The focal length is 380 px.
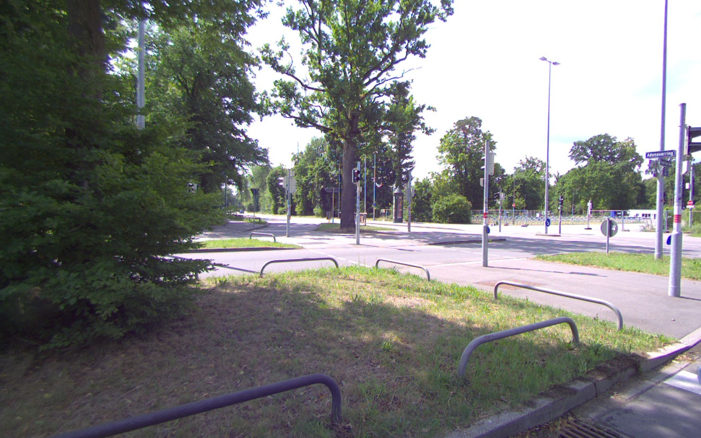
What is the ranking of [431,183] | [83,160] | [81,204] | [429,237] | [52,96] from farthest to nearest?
1. [431,183]
2. [429,237]
3. [83,160]
4. [52,96]
5. [81,204]

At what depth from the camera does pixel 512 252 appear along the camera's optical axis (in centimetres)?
1365

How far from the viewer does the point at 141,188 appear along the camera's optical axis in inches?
147

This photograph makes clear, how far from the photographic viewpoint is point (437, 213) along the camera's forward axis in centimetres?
5600

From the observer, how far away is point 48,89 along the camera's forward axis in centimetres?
354

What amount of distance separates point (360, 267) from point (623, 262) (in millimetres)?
7634

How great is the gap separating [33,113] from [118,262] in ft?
5.46

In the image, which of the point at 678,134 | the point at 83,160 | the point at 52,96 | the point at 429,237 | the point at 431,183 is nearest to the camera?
the point at 52,96

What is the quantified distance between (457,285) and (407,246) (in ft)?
26.4

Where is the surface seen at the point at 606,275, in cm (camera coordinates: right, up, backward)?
(597, -127, -880)

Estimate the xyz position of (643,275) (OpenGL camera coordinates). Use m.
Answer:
(6.95, -1.29, -8.93)

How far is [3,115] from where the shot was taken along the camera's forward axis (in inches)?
141

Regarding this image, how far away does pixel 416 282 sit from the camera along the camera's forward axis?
23.8ft

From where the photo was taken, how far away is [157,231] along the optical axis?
12.8ft

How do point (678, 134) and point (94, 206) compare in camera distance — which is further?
point (678, 134)

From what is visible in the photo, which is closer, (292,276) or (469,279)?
(292,276)

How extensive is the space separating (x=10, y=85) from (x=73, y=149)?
0.84 metres

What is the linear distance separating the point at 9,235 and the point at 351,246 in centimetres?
1167

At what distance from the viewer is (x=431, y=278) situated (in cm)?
780

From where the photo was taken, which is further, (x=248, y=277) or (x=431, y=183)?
(x=431, y=183)

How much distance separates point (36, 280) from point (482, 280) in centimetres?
735

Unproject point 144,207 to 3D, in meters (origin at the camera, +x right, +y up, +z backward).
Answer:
(-1.99, 0.11, -3.66)

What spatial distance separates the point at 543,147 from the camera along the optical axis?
90.4ft
